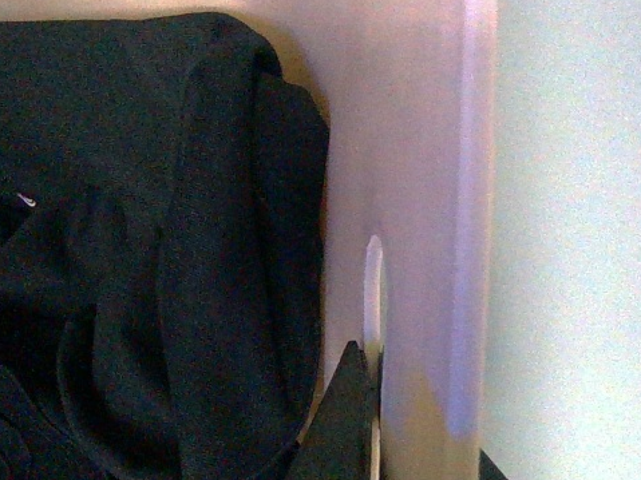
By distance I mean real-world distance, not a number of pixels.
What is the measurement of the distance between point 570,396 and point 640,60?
0.716 feet

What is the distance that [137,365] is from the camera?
163 millimetres

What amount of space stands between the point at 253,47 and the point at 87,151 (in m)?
0.09

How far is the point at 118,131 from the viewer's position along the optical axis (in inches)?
7.69

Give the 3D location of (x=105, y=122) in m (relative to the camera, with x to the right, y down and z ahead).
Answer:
(-0.080, -0.044, 0.195)

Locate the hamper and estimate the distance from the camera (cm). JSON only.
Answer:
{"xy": [87, 285], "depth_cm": 21.7}

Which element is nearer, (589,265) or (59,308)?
(59,308)

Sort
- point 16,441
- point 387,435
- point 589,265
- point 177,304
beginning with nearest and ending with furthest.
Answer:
point 387,435
point 177,304
point 16,441
point 589,265

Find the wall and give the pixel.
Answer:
(420,177)

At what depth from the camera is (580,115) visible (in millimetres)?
336

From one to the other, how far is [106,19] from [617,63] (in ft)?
1.02

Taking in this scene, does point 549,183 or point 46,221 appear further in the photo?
point 549,183

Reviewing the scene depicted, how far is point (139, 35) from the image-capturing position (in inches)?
7.23

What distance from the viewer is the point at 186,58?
0.18 meters

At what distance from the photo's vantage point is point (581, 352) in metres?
0.32

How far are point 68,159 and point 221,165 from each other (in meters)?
0.10

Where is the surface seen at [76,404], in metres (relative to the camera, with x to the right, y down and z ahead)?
(-0.078, 0.053, 0.168)

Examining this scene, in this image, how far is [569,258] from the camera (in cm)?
32.5

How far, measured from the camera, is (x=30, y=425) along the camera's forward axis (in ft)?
0.68
